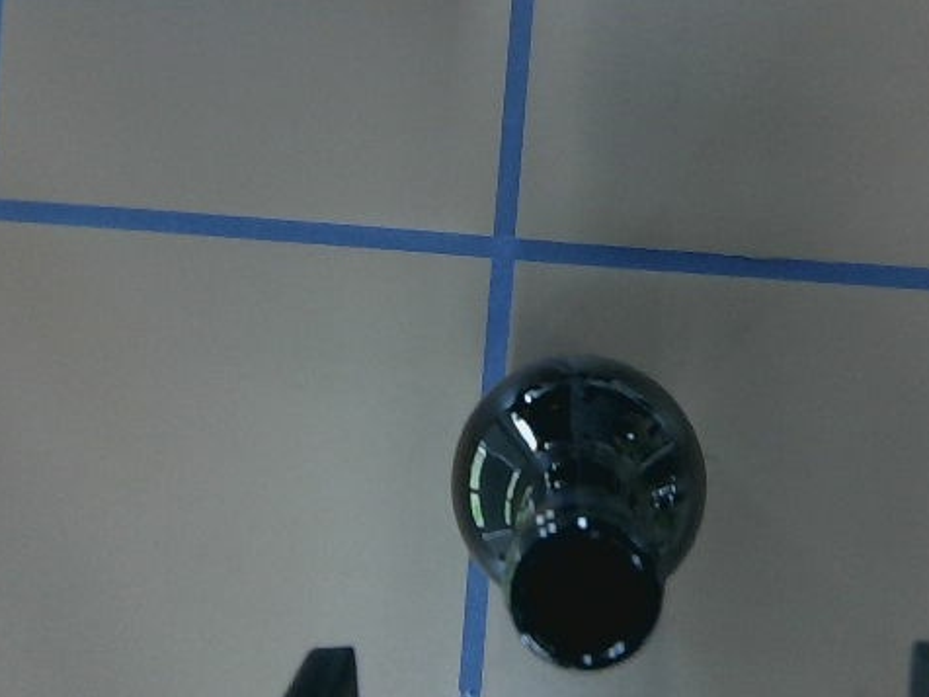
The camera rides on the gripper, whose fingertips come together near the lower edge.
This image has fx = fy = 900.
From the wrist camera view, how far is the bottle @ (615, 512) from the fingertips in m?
0.03
